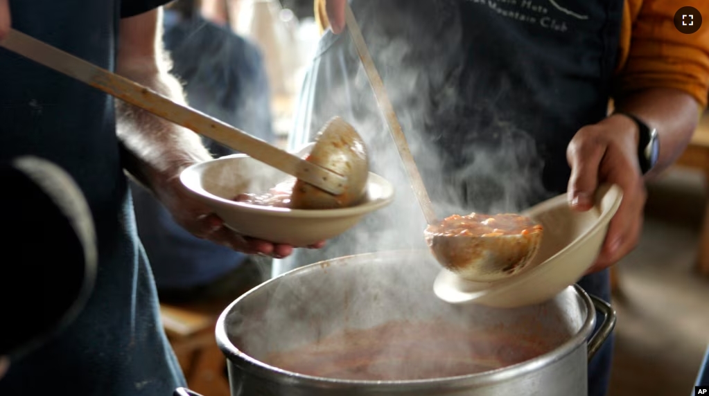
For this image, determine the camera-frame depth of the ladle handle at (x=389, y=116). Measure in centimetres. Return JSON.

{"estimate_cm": 104.7}

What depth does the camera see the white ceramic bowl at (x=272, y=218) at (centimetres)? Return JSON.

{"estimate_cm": 89.1}

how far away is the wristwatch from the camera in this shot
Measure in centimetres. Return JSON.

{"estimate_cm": 112.3}

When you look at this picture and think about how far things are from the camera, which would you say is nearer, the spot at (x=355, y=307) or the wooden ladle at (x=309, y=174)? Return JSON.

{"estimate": "wooden ladle at (x=309, y=174)"}

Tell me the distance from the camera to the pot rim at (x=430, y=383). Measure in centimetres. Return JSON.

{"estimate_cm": 78.4}

